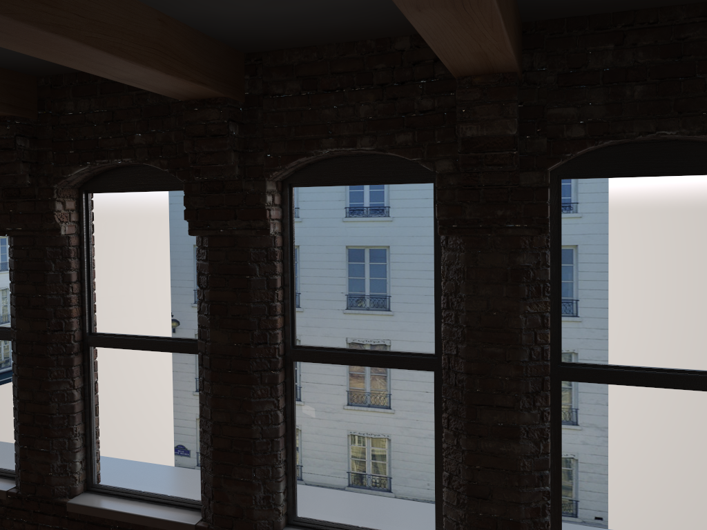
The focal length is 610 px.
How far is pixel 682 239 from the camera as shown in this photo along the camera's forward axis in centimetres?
289

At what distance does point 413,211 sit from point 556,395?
3.89 ft

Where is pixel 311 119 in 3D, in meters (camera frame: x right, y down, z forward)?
(-0.22, -0.62, 3.23)

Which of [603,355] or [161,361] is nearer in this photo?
[603,355]

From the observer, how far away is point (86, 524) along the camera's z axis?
388 cm

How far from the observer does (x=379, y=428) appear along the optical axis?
3.39 m

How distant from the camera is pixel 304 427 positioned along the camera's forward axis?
3538 mm

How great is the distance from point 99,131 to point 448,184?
2138mm

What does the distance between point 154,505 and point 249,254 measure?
1.77m

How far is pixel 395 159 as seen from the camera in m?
3.29

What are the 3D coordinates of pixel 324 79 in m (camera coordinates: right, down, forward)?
(-0.15, -0.82, 3.20)

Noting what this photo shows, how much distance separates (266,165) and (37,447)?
8.06 ft

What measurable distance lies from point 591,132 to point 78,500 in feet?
12.3

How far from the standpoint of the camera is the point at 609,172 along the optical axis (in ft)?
9.66

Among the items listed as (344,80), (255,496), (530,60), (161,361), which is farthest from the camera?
(161,361)

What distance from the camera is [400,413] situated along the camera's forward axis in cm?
334

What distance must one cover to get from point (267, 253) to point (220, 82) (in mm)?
960

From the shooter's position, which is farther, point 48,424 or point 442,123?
point 48,424

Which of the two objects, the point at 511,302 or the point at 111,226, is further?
the point at 111,226

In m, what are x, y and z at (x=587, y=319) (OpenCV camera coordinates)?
(1.16, 0.41, 3.04)

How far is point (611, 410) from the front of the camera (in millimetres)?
2991

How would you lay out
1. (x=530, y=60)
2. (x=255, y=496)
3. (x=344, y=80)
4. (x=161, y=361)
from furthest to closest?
(x=161, y=361), (x=255, y=496), (x=344, y=80), (x=530, y=60)

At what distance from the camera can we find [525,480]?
298 centimetres
